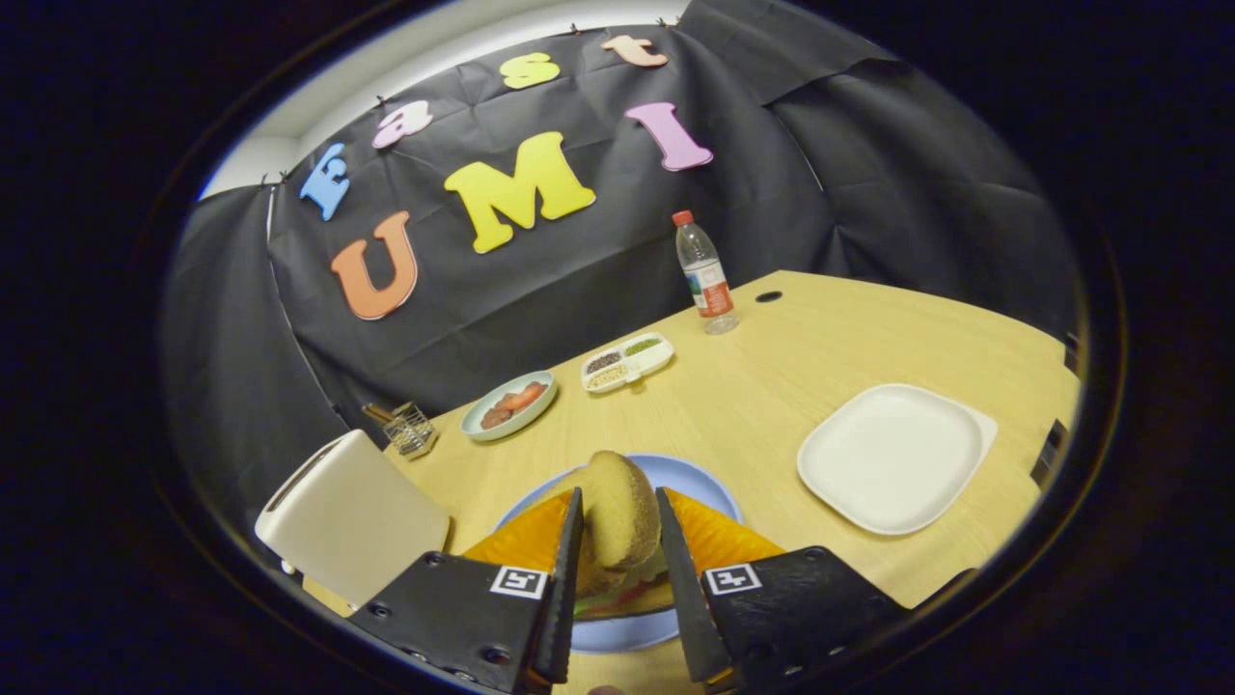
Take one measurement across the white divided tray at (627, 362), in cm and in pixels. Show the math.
True size ~ 16.7 cm
Edges: (582, 382), (671, 343)
Size in the image = sqrt((671 - 582)**2 + (382 - 343)**2) = 97 px
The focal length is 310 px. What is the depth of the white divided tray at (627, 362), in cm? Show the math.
Distance = focal length * true size / size in the image = 310 * 16.7 / 97 = 53.4 cm
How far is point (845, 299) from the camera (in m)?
0.42
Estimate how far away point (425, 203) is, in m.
0.65
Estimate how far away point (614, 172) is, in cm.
70.2
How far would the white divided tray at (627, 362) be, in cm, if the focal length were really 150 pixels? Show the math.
Distance = focal length * true size / size in the image = 150 * 16.7 / 97 = 25.8 cm
